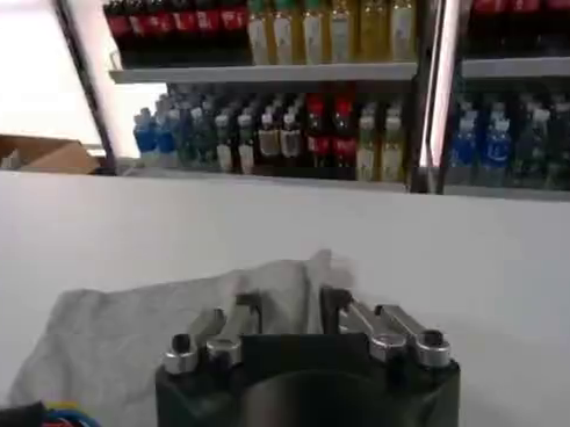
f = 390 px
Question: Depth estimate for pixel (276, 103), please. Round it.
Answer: 104 cm

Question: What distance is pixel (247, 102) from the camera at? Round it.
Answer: 109 cm

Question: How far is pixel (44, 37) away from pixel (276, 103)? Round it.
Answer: 159 cm

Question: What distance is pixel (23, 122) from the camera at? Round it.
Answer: 211 cm

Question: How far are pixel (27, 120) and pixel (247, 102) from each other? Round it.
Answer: 170 cm

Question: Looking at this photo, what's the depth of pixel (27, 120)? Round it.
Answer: 213 cm

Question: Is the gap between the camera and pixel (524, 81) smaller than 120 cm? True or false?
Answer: true

